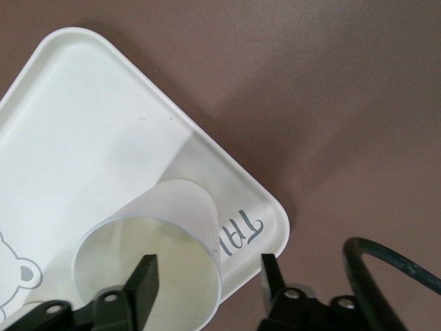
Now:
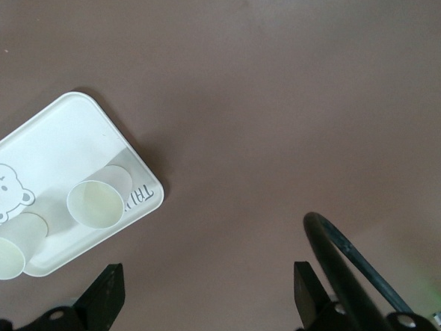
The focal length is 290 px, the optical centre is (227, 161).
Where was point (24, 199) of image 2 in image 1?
[24, 277]
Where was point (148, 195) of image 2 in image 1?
[252, 231]
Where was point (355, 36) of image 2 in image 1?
out of view
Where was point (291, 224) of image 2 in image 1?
out of view
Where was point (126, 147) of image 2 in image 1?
[192, 133]
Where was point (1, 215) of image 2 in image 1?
out of view
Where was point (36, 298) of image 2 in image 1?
out of view
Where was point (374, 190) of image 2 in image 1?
out of view
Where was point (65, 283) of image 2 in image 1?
out of view
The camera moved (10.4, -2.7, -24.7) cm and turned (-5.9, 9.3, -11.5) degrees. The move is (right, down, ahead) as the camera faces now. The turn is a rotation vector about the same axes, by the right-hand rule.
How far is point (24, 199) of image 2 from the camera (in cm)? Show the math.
Same point in image 1: (24, 277)
Lens distortion: small
Without the rotation = (24, 277) rotated by (5.9, -9.3, 11.5) degrees = (-67, 206)
Shift in x = -67 − 24 = -91 px
Pixels from centre = -67 − 227 = -294 px
Depth = (focal length × move right − pixels from centre × move ahead) ÷ shift = (290 × 10.4 − (-294) × (-24.7)) ÷ (-91) = (3016 − 7261.8) ÷ (-91) = -4245.8 ÷ (-91) = 46.7 cm
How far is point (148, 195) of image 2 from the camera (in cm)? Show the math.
Same point in image 1: (252, 231)
Lens distortion: small
Without the rotation = (252, 231) rotated by (5.9, -9.3, 11.5) degrees = (194, 199)
Shift in x = 194 − 148 = 46 px
Pixels from centre = 194 − 227 = -33 px
Depth = (focal length × move right − pixels from centre × move ahead) ÷ shift = (290 × 10.4 − (-33) × (-24.7)) ÷ 46 = (3016 − 815.1) ÷ 46 = 2200.9 ÷ 46 = 47.8 cm
